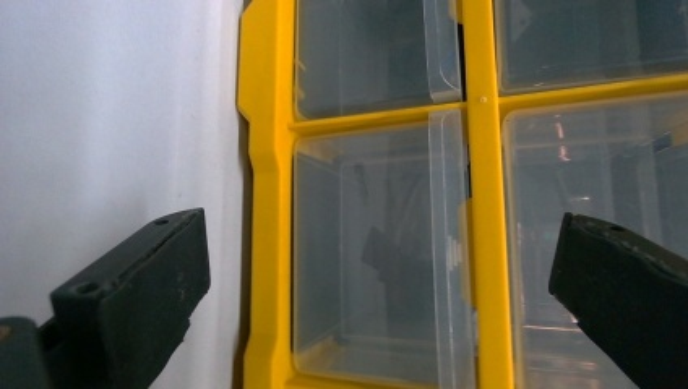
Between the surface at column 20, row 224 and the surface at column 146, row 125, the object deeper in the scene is the surface at column 146, row 125.
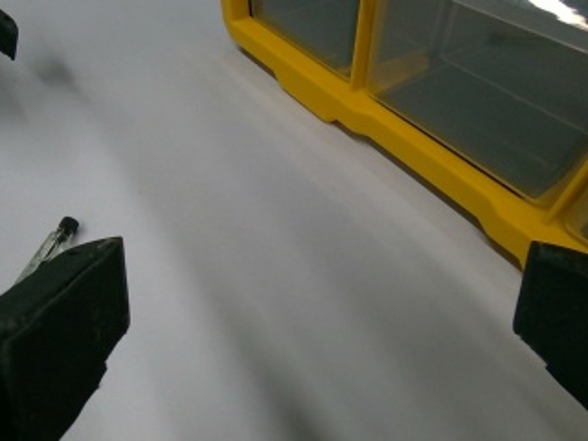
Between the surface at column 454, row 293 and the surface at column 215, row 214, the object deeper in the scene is the surface at column 215, row 214.
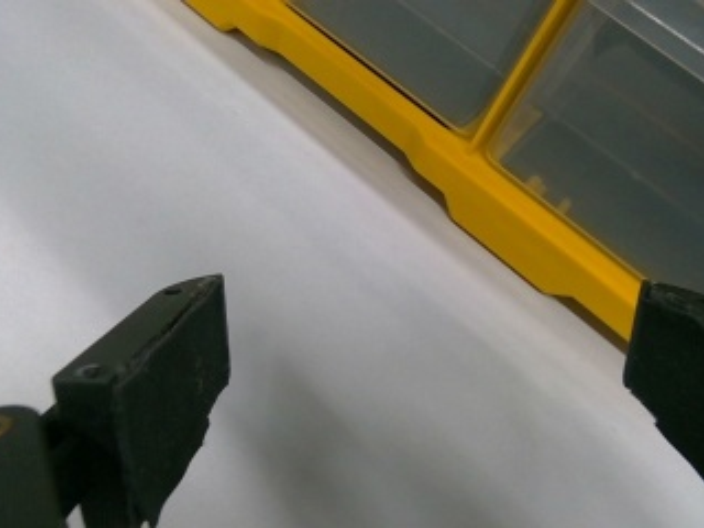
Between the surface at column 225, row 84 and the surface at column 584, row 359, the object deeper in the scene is the surface at column 225, row 84.
